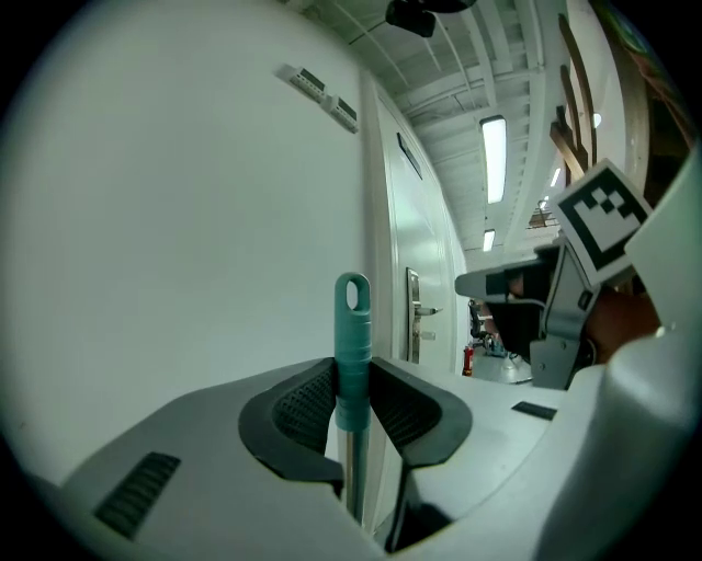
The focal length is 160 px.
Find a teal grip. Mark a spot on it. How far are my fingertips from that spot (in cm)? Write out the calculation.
Where the fingertips would meet: at (363, 355), depth ≈ 11.0 cm
Teal grip: at (352, 324), depth ≈ 9.3 cm
Forward = object depth − fingertip depth = 9.3 − 11.0 = -1.7 cm
Right of the fingertips ≈ -0.7 cm
Down from the fingertips ≈ -2.7 cm
Total distance = √(forward² + right² + down²) = √((-1.7)² + (-0.7)² + (-2.7)²) = 3.3 cm
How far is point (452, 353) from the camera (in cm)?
109.3
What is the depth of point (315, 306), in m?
0.215
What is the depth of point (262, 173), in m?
0.166
